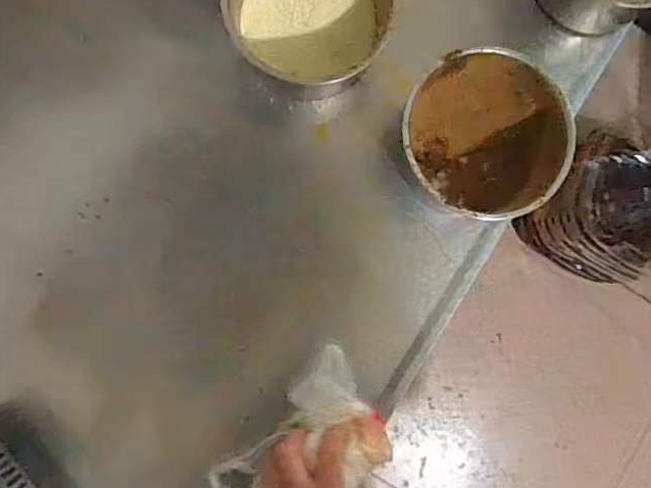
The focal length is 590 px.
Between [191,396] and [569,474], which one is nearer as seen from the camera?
[191,396]

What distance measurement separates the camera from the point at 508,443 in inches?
48.79

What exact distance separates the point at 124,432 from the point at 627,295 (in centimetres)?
108.0

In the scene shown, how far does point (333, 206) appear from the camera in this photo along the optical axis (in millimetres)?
618

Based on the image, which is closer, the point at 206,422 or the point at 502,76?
the point at 502,76

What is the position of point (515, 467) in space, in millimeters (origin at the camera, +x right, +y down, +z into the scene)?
(396, 459, 1242)

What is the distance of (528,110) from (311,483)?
39.5 cm

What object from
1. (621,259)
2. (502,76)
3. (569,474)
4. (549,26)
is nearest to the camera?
(502,76)

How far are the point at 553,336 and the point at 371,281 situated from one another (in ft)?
2.57

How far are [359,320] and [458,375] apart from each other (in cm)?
68.7

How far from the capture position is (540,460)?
123.7 centimetres

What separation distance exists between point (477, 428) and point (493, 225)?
0.78 meters

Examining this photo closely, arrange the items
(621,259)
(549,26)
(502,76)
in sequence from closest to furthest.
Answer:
(502,76) → (549,26) → (621,259)

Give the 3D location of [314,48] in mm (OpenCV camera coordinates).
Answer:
(-10, -199, 585)

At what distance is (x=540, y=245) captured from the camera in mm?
1142

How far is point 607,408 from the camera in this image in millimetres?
1255

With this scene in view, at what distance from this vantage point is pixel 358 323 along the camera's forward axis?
623mm

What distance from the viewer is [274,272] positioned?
63.5 cm

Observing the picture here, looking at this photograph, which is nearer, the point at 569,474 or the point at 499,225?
the point at 499,225

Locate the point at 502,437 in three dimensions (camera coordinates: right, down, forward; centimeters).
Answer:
(36.9, 39.8, 123.9)

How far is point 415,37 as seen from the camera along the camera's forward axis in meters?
0.66

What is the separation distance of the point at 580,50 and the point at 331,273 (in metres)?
0.36

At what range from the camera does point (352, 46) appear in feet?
1.91
